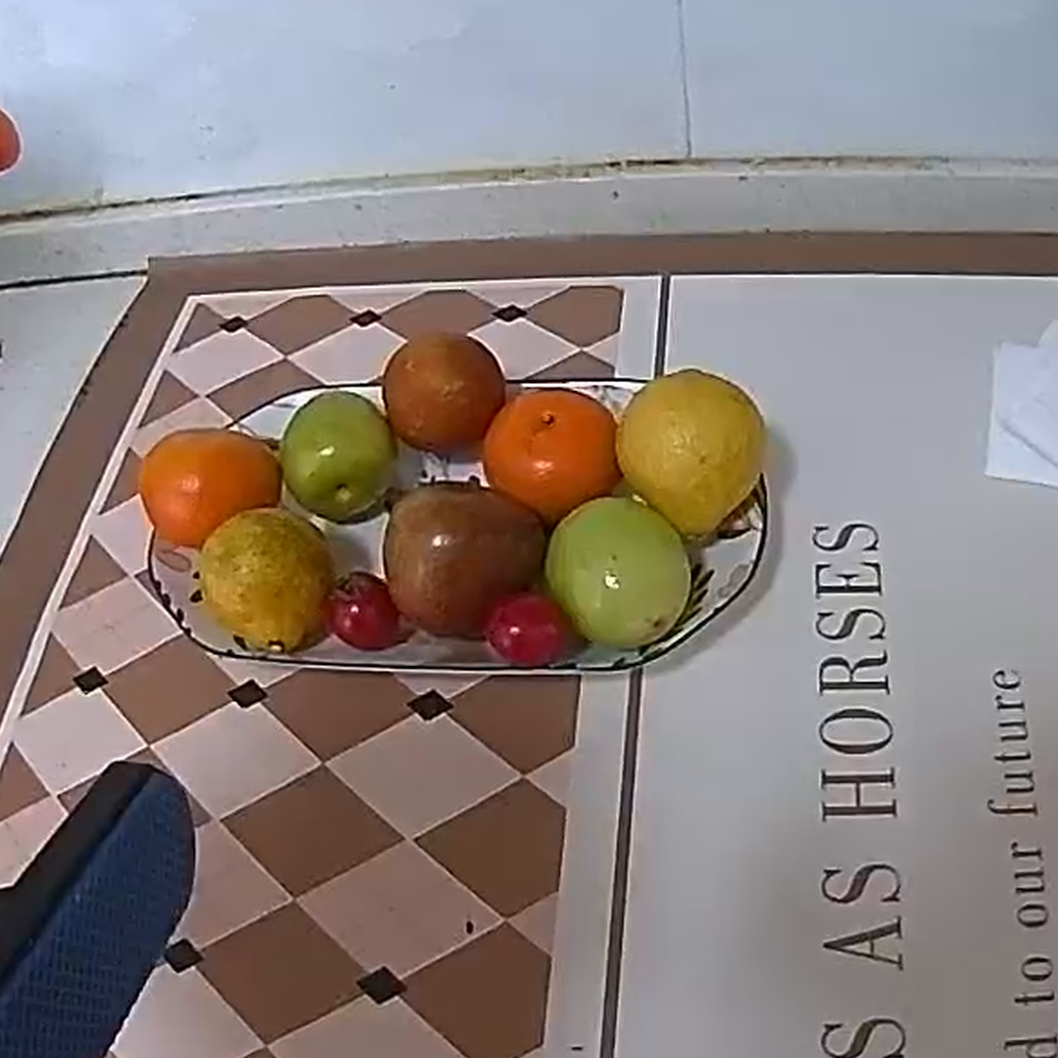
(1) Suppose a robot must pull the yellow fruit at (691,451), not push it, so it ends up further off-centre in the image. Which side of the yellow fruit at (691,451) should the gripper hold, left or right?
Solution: right
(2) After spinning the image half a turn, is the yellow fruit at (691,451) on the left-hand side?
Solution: yes
